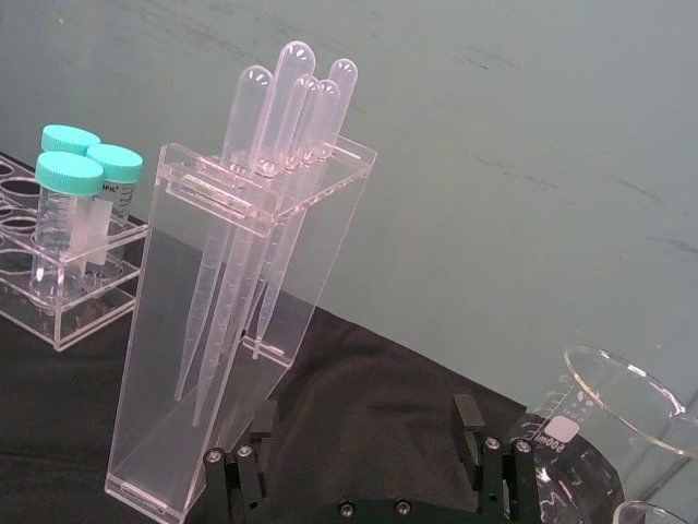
**Question:** am i right that pixel (530, 287) is further from camera than pixel (599, 87)
A. No
B. Yes
**Answer:** B. Yes

**Question:** From where this photo was taken, how far away is pixel (168, 427)?
A. 0.20 m
B. 0.12 m
**Answer:** A. 0.20 m

**Question:** How far back from the lens is pixel (601, 74)?
A. 0.59 m
B. 0.35 m
**Answer:** A. 0.59 m

**Question:** Which one is closer up, pixel (56, 199) or pixel (217, 331)?
A. pixel (56, 199)
B. pixel (217, 331)
**Answer:** B. pixel (217, 331)

**Question:** Find the distance between pixel (227, 306) and the camera.
A. 0.17 m
B. 0.26 m
**Answer:** A. 0.17 m

**Question:** Pixel (227, 306) is how far from pixel (601, 74)?
A. 0.65 m
B. 1.31 m
**Answer:** A. 0.65 m

